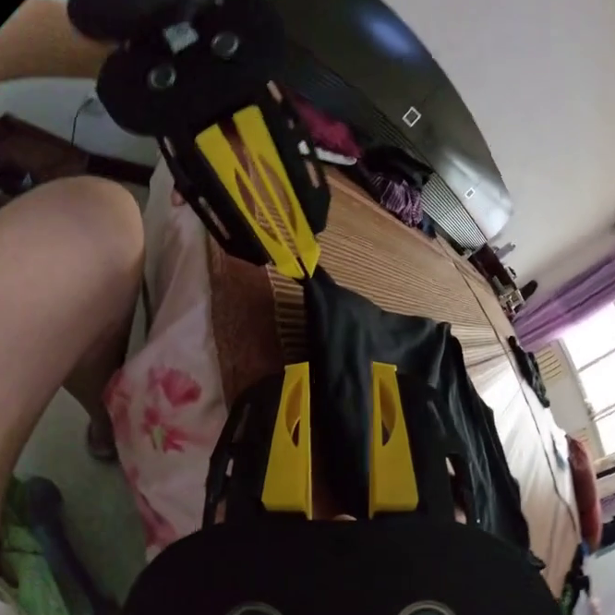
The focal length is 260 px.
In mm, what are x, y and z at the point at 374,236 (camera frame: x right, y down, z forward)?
(238, -259, 911)

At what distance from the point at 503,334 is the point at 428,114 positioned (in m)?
1.764

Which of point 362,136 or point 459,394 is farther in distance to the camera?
point 362,136

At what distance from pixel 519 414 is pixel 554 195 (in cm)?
350.9

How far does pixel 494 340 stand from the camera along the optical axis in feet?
4.350

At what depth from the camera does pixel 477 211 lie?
8.023 ft

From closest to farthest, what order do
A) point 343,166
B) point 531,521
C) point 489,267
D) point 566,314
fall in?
point 531,521 < point 343,166 < point 489,267 < point 566,314

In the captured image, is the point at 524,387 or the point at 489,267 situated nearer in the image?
the point at 524,387

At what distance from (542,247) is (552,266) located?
165.3cm

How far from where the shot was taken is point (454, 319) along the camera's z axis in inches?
38.78

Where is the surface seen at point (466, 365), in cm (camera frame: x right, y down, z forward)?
(56.7, 19.7, 80.2)

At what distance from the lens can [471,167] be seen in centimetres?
192.7

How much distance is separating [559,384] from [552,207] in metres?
4.403

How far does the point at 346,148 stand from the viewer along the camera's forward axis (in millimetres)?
1024

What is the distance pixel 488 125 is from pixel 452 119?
0.474 meters

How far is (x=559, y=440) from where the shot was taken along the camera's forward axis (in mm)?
1404

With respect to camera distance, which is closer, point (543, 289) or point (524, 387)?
point (524, 387)

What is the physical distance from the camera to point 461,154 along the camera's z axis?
1795 mm

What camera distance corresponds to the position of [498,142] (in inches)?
69.44

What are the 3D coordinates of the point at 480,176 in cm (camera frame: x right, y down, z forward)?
(162.7, -132.7, 202.9)

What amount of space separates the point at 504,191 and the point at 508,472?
9.715 ft

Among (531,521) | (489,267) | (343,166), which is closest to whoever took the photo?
(531,521)

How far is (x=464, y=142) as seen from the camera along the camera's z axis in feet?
5.571
